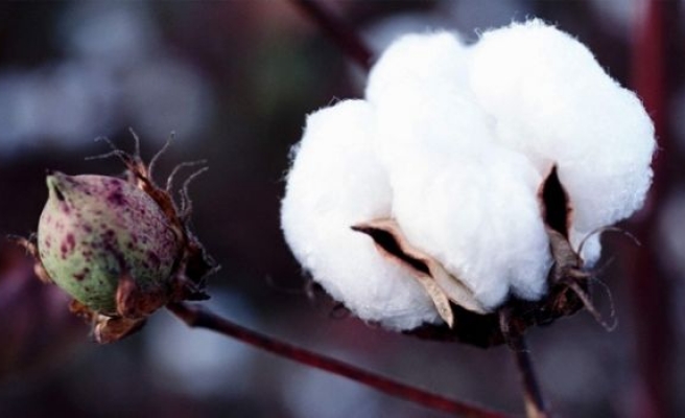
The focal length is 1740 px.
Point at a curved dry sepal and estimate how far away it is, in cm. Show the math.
Location: (421, 268)
Edge pixels: (368, 222), (485, 312)
Apparent size = √((485 - 368)² + (312 - 222)²) = 148 px
True size ≈ 3.2 cm
Depth = focal length · true size / apparent size = 1740 · 3.2 / 148 = 37.6 cm
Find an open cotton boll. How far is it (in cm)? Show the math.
Location: (456, 173)
Edge pixels: (394, 44), (521, 297)
Apparent size = √((521 - 394)² + (297 - 44)²) = 283 px
True size ≈ 6.0 cm
Depth = focal length · true size / apparent size = 1740 · 6.0 / 283 = 36.9 cm
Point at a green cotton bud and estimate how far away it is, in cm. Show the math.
Location: (119, 245)
Edge pixels: (48, 182), (203, 299)
Apparent size = √((203 - 48)² + (299 - 182)²) = 194 px
True size ≈ 4.2 cm
Depth = focal length · true size / apparent size = 1740 · 4.2 / 194 = 37.7 cm
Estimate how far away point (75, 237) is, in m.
0.369
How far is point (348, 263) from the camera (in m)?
0.380
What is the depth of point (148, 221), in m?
0.382
